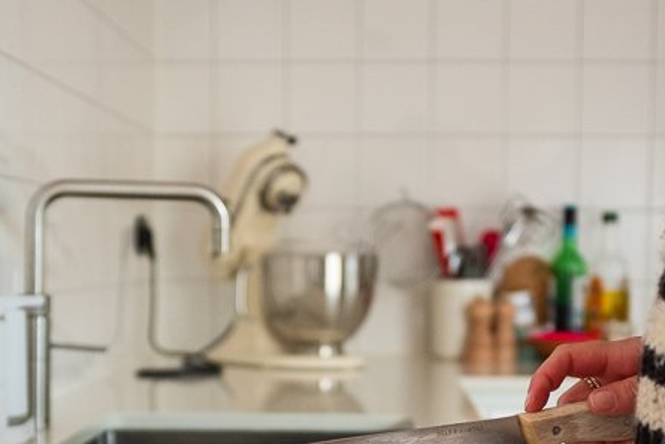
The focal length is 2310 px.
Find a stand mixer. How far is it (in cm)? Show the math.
Location: (277, 298)
Endpoints: (256, 145), (292, 368)
Span in the image = √((292 - 256)² + (368 - 145)²) = 226 px
True span ≈ 33.4 cm
Distance from the camera = focal length × true span / span in the image = 2310 × 33.4 / 226 = 341.4 cm
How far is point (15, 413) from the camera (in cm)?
231.1
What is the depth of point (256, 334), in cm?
346.6
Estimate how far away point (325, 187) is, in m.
3.798
